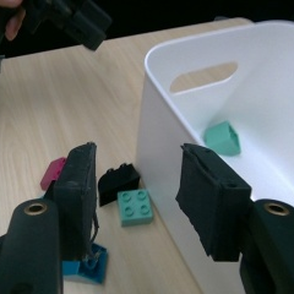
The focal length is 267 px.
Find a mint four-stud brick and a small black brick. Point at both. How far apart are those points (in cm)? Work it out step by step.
Mint four-stud brick: at (135, 206), depth: about 27.1 cm
Small black brick: at (120, 183), depth: about 27.4 cm
Gap in the image plane: about 2.8 cm
Depth gap = 27.4 - 27.1 = 0.3 cm
Total distance = sqrt(gap in the image plane^2 + depth gap^2) = sqrt(2.8^2 + 0.3^2) = 2.8 cm
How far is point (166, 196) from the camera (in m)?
0.239
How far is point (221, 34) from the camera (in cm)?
24.0
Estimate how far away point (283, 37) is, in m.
0.261
